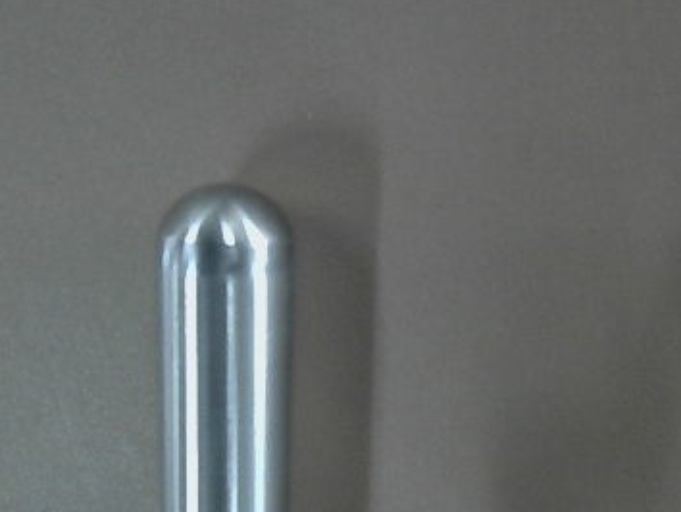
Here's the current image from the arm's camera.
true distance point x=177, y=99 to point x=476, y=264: 6.3 cm
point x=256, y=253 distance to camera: 16.6 cm
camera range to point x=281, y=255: 16.8 cm
